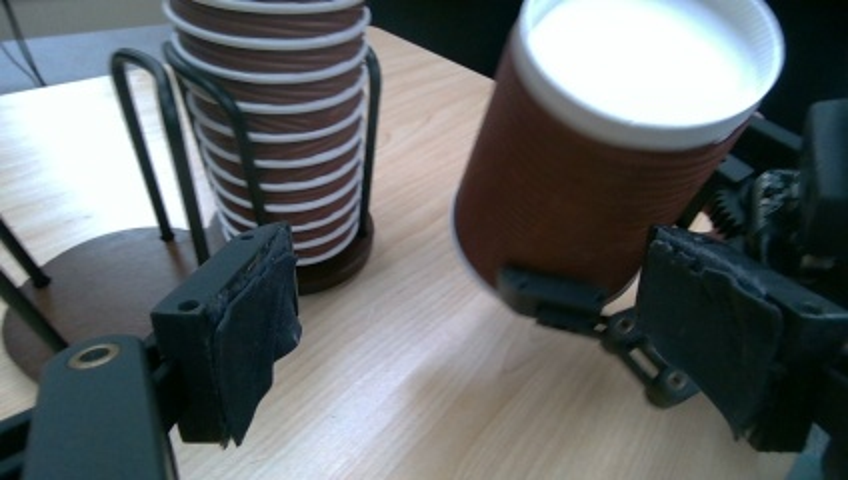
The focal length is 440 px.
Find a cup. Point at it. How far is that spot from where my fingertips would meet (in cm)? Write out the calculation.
Where the fingertips would meet: at (461, 269), depth ~ 11.4 cm
Cup: at (631, 137), depth ~ 11.8 cm
Ahead = object depth - fingertip depth = 11.8 - 11.4 = 0.4 cm
Right of the fingertips ~ 4.7 cm
Down from the fingertips ~ -3.6 cm
Distance = sqrt(ahead**2 + right**2 + down**2) = sqrt(0.4**2 + 4.7**2 + (-3.6)**2) = 5.9 cm
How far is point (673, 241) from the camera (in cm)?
8.8
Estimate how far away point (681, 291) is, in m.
0.084
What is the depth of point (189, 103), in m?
0.210
